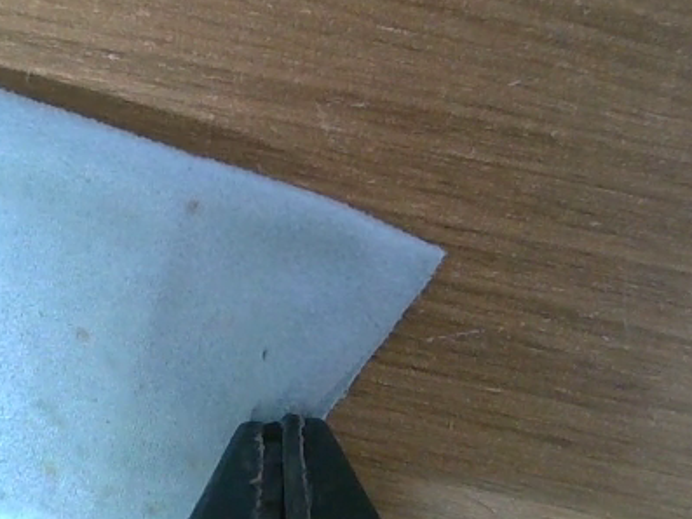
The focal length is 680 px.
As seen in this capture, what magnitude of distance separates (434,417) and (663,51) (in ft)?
0.175

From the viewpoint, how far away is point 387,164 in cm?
8.4

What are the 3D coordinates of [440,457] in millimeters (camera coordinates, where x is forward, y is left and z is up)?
(97, -13, -27)

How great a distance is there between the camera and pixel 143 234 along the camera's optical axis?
84 millimetres

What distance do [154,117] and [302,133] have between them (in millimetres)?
18

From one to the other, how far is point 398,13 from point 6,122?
0.162 feet

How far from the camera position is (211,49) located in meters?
0.079

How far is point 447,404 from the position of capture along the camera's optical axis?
0.310 feet

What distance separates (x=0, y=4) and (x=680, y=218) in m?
0.086

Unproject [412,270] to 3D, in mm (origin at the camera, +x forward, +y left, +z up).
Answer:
(88, -8, -1)

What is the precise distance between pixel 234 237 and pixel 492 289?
0.109 feet

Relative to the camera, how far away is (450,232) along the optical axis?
0.284 feet

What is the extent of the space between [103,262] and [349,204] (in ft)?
0.106

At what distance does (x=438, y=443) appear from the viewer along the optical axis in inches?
3.79

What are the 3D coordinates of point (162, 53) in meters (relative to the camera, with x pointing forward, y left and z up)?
(0.079, 0.022, 0.025)

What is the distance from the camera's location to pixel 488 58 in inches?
3.14

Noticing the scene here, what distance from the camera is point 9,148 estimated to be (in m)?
0.081

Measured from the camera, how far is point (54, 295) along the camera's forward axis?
87 millimetres
